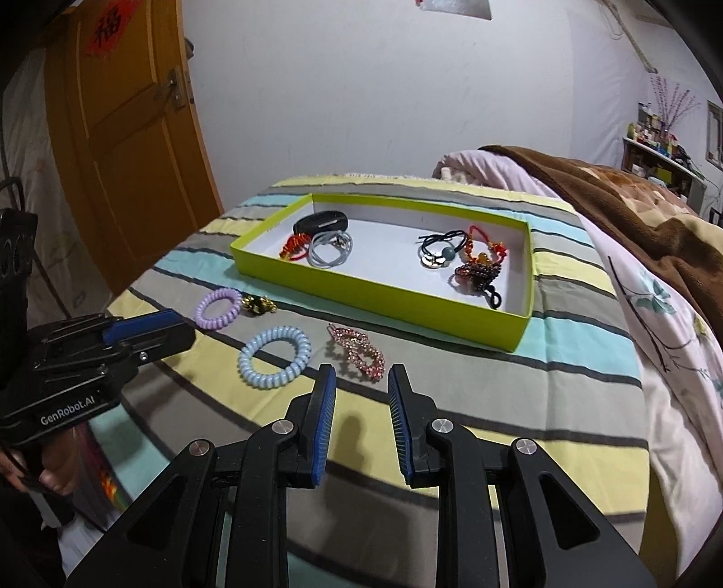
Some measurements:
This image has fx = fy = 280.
**Question:** Check whether the width of the pink beaded hair clip is under 0.3 inches. (Y/N)
**Answer:** N

**Question:** How distant is the pink beaded hair clip located at column 357, row 346 from the striped cloth located at column 568, row 391 (inches)? Reply in plain English.
**Answer:** Close to 6 inches.

